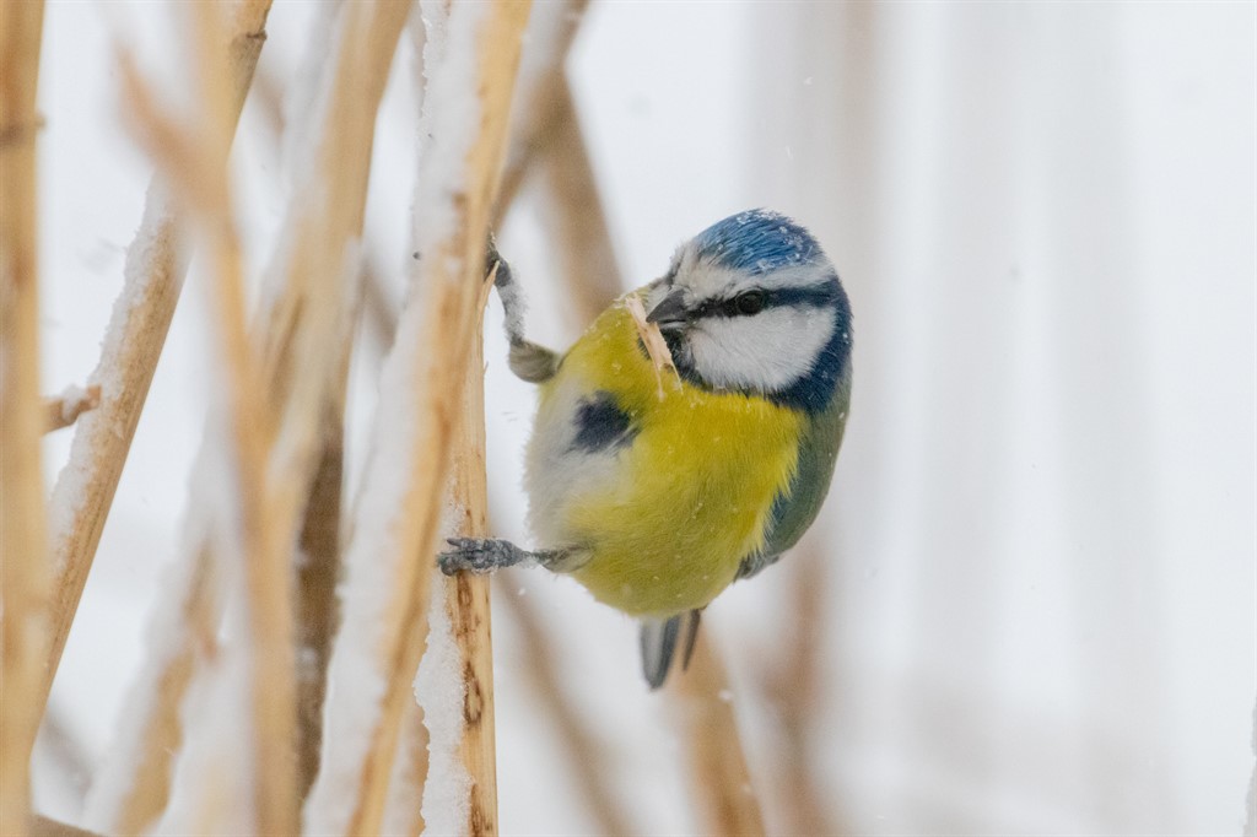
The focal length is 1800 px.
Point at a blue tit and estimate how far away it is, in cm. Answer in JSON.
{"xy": [688, 432], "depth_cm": 28.1}
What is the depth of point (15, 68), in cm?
16.8
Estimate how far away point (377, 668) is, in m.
0.175
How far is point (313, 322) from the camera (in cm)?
18.3
